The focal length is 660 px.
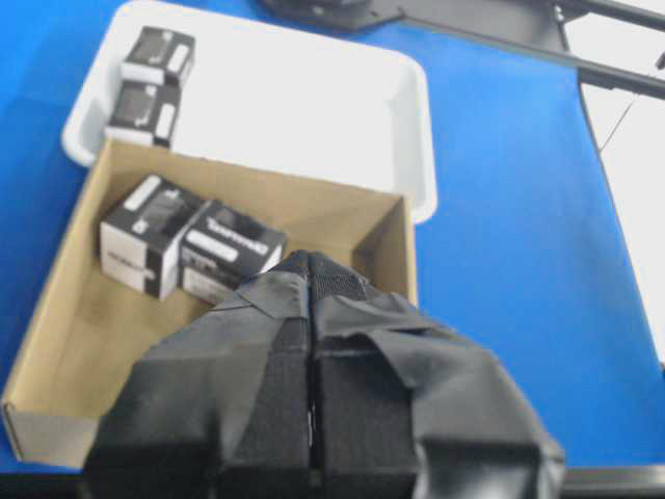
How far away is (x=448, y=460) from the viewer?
71 mm

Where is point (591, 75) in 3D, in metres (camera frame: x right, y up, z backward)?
(0.294, 0.185, -0.717)

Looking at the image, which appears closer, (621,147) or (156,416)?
(156,416)

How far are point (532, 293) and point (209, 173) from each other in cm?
25.8

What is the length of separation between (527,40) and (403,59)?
0.684 ft

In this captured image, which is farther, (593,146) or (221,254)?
(593,146)

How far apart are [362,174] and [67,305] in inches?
10.23

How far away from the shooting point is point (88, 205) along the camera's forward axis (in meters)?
0.40

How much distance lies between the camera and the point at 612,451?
1.413ft

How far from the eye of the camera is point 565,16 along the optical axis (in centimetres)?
78.3

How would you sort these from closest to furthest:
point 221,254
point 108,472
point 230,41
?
point 108,472 → point 221,254 → point 230,41

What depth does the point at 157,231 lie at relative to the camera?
1.330 feet

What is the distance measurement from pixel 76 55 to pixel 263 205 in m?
0.23

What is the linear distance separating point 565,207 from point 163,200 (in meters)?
0.35

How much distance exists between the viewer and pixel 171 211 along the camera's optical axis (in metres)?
0.42

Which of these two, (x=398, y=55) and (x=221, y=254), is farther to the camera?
(x=398, y=55)

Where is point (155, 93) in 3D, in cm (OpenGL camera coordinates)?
(-12.1, 11.1, -48.0)

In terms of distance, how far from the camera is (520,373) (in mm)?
455

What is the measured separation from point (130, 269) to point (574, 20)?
624mm

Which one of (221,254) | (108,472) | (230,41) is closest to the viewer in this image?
(108,472)

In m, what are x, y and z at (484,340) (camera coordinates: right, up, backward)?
(0.115, -0.067, -0.467)

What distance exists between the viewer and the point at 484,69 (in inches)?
26.85

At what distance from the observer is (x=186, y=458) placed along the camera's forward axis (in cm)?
7.3
